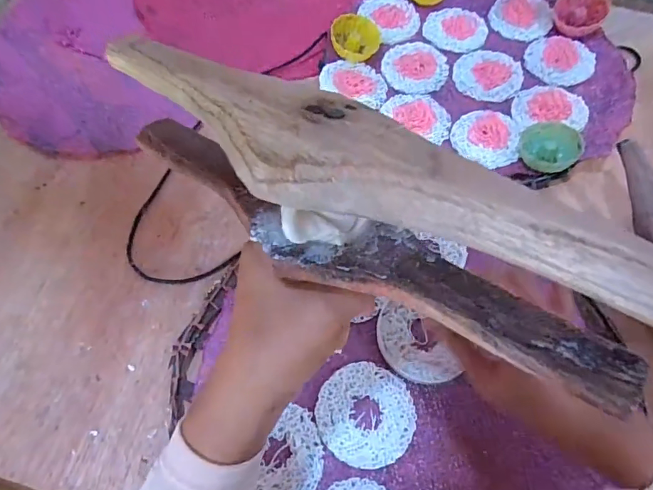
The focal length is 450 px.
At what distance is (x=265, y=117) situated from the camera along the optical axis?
17.6cm

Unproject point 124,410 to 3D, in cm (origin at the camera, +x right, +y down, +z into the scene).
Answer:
(-17.0, 14.0, 37.7)

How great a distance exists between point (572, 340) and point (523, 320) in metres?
0.02

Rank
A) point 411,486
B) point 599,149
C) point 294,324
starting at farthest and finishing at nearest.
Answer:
point 599,149 > point 411,486 > point 294,324

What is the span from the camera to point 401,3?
576 mm

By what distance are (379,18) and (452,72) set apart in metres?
0.12

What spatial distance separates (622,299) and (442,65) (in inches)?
18.70

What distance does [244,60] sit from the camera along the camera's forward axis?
559 millimetres

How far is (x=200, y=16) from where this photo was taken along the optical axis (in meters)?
0.58

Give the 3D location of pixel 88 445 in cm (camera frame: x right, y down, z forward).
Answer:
(-19.3, 16.3, 36.3)

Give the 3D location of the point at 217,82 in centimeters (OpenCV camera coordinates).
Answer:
(-4.9, -7.3, 19.9)

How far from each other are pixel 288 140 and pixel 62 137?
0.42m

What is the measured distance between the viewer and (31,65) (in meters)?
0.53

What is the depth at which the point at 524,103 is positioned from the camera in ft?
1.67

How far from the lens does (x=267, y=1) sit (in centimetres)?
58.9

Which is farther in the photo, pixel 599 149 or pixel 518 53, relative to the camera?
pixel 518 53

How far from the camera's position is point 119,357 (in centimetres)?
39.5

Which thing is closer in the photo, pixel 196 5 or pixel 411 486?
pixel 411 486

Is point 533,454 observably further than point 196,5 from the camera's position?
No

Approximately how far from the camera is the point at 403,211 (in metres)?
0.15

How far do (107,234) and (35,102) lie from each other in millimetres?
192

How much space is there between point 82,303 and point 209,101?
30.8cm

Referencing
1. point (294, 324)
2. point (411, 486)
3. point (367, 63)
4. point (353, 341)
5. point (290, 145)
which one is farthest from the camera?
point (367, 63)
